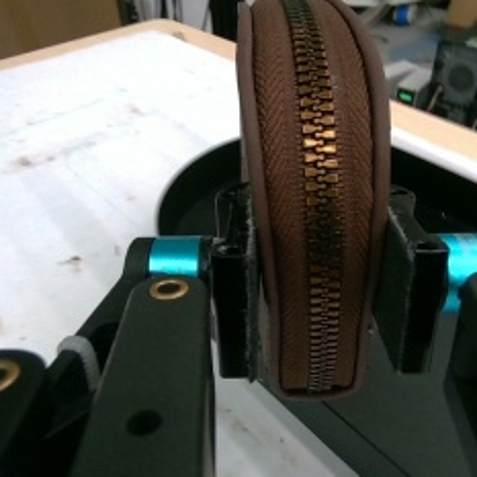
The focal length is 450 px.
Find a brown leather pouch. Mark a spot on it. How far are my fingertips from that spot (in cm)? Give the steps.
Where the fingertips would meet: at (311, 271), depth ≈ 11.2 cm
Brown leather pouch: at (310, 78), depth ≈ 8.8 cm
Forward = object depth − fingertip depth = 8.8 − 11.2 = -2.4 cm
Right of the fingertips ≈ -0.2 cm
Down from the fingertips ≈ -3.9 cm
Straight-line distance = √(forward² + right² + down²) = √((-2.4)² + (-0.2)² + (-3.9)²) = 4.6 cm
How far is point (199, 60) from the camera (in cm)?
45.1
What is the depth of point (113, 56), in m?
0.462
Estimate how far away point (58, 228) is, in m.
0.261
